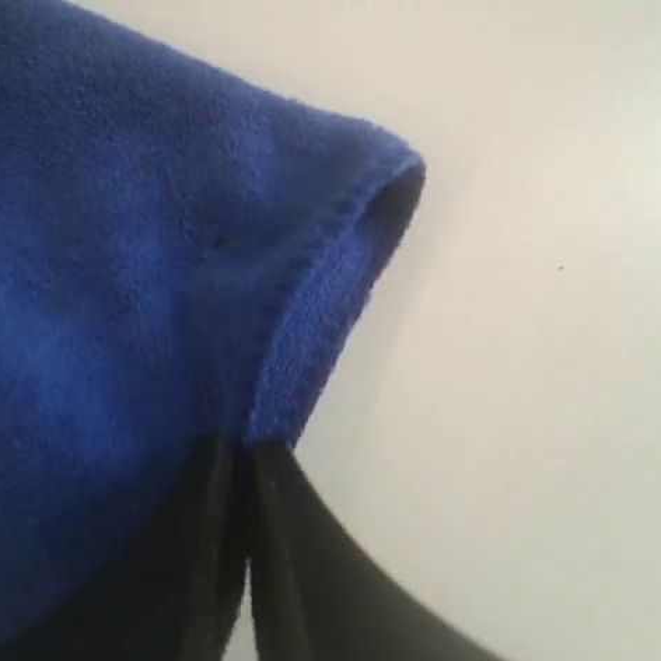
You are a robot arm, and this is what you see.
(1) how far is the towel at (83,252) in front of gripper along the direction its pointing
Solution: 3.6 centimeters
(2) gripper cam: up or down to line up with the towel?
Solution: up
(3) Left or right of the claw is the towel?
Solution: left
